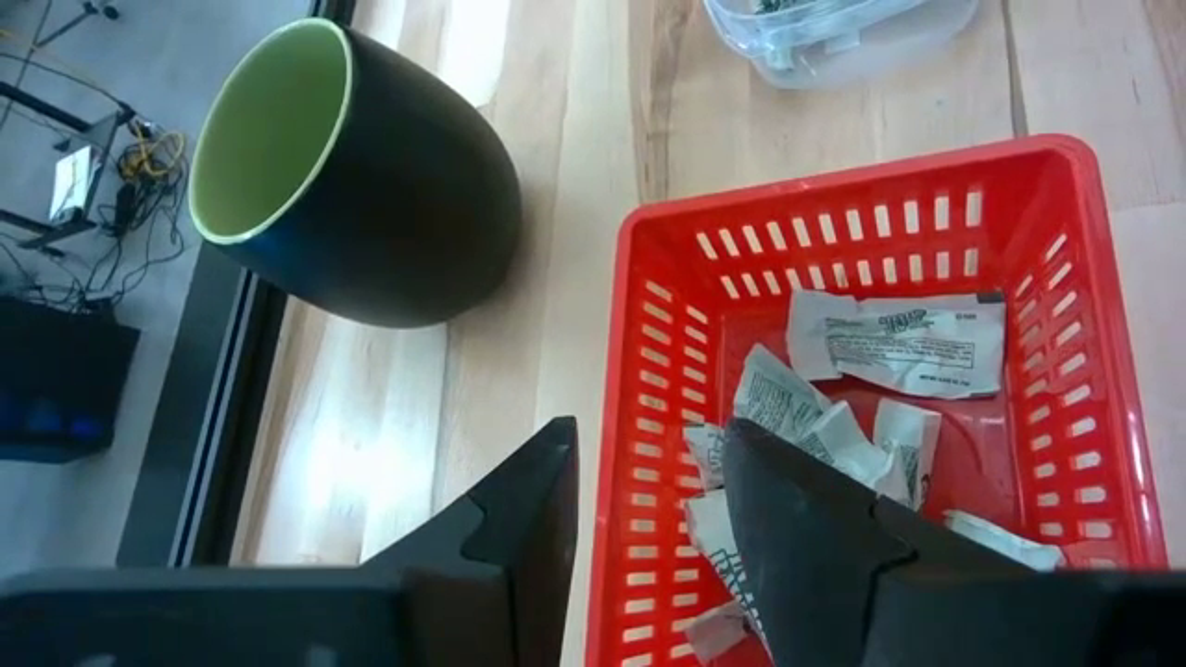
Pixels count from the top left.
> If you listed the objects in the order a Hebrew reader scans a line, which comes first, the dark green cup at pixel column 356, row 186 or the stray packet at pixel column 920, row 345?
the stray packet
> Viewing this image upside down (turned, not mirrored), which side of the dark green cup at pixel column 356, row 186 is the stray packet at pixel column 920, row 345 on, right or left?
left
